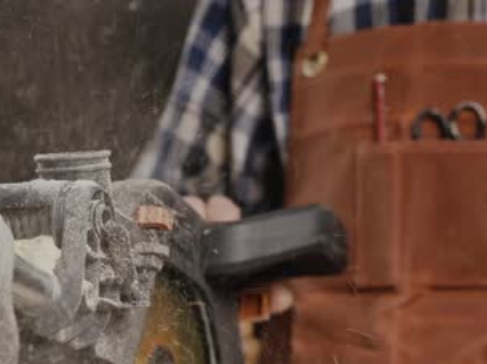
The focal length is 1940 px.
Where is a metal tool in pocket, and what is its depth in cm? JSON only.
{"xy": [452, 122], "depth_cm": 203.5}
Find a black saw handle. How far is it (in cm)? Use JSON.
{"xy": [275, 246], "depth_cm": 170.6}
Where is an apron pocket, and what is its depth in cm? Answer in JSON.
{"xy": [452, 214], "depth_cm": 196.8}
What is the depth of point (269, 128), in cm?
227.8
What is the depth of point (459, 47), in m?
2.055
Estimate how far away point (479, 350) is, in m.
1.838
